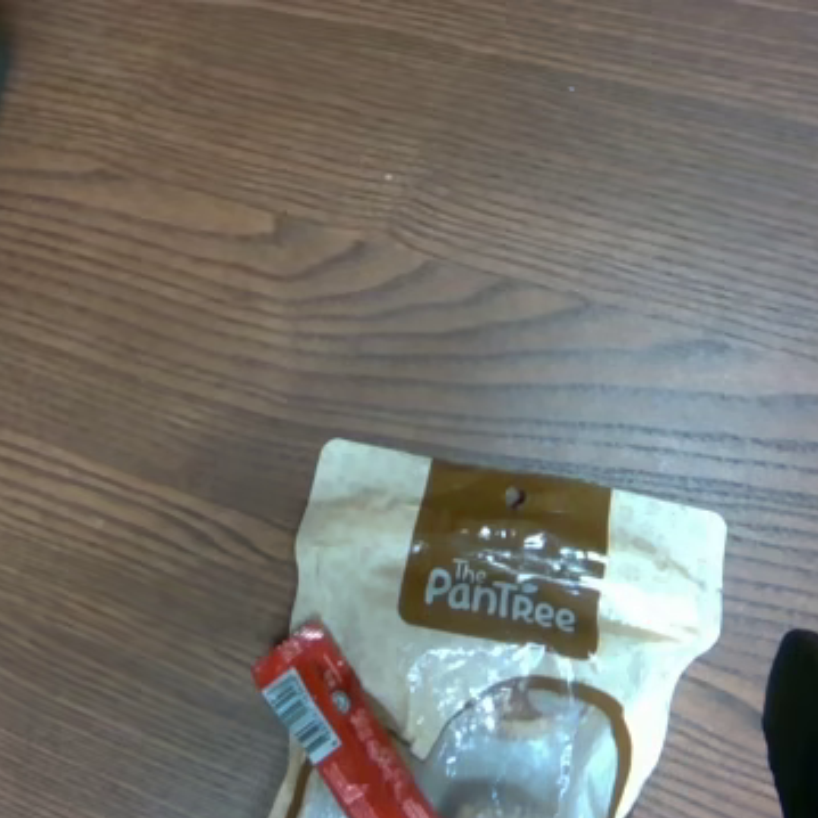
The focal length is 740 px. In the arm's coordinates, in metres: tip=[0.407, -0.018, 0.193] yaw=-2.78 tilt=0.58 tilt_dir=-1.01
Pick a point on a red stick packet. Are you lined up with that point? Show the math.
Red stick packet: at (306, 680)
Going straight down, the gripper lands at: (422, 558)
Gap right in the picture: about -0.043 m
Gap up in the picture: about -0.046 m
Picture right, in the arm's axes = (cos(yaw), sin(yaw)) = (cos(-2.78), sin(-2.78)) = (-0.935, -0.354)
Picture up, in the arm's axes = (-sin(yaw), cos(yaw)) = (0.354, -0.935)
Move = gap right * picture right + gap up * picture up = -0.043 * (-0.935, -0.354) + (-0.046) * (0.354, -0.935) = (0.024, 0.058) m
New position = tip + move = (0.407, -0.018) + (0.024, 0.058) = (0.431, 0.040) m
Distance to move = sqrt(0.024^2 + 0.058^2) = 0.063 m
Lined up (within 0.02 m)? 0.063 >= 0.02, so no
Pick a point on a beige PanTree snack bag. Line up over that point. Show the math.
Beige PanTree snack bag: at (509, 591)
Going straight down, the gripper lands at: (422, 558)
Gap right in the picture: about 0.033 m
Gap up in the picture: about -0.011 m
Picture right, in the arm's axes = (cos(yaw), sin(yaw)) = (cos(-2.78), sin(-2.78)) = (-0.935, -0.354)
Picture up, in the arm's axes = (-sin(yaw), cos(yaw)) = (0.354, -0.935)
Move = gap right * picture right + gap up * picture up = 0.033 * (-0.935, -0.354) + (-0.011) * (0.354, -0.935) = (-0.035, -0.001) m
New position = tip + move = (0.407, -0.018) + (-0.035, -0.001) = (0.372, -0.019) m
Distance to move = sqrt((-0.035)^2 + (-0.001)^2) = 0.035 m
Already lined up (within 0.02 m)? 0.035 >= 0.02, so no
